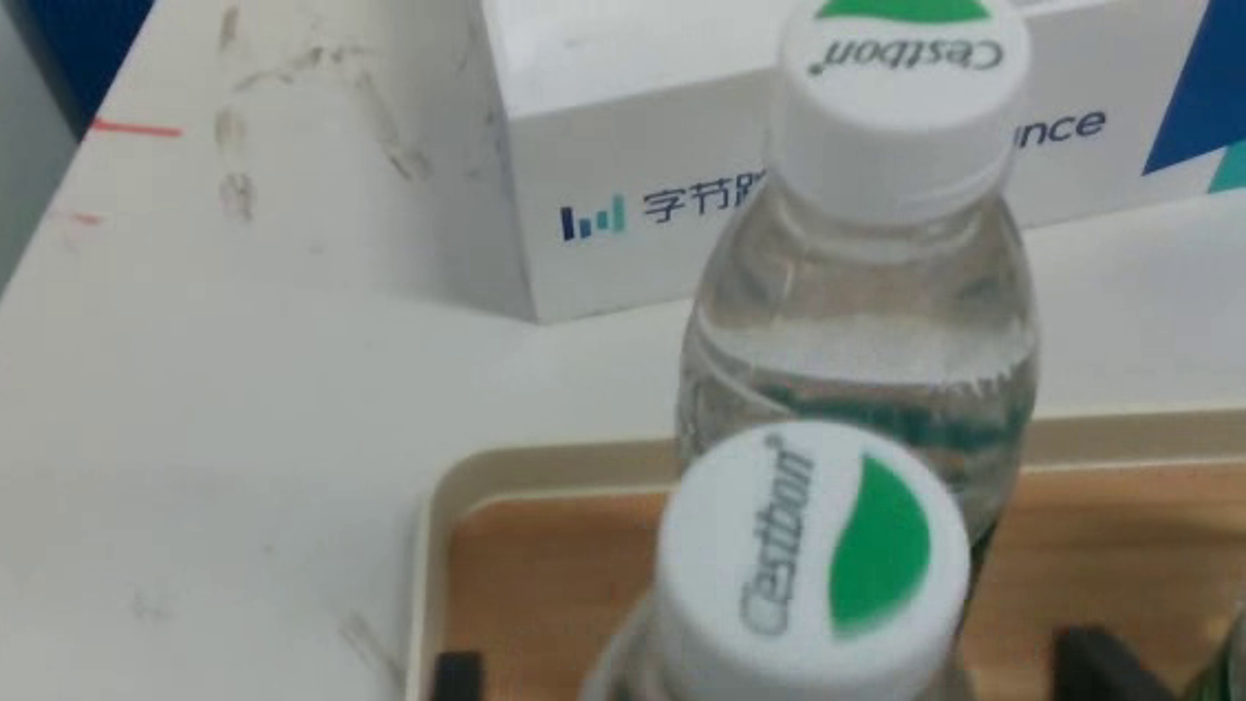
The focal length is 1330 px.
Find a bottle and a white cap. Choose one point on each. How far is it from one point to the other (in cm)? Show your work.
Bottle: at (865, 298), depth ≈ 19.8 cm
White cap: at (896, 111), depth ≈ 17.3 cm
Difference across the image ≈ 2.0 cm
Depth difference = 19.8 − 17.3 = 2.5 cm
Total distance = √(difference across the image² + depth difference²) = √(2.0² + 2.5²) = 3.2 cm
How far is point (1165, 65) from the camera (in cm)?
35.7
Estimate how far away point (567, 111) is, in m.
0.34
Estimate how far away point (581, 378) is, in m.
0.39
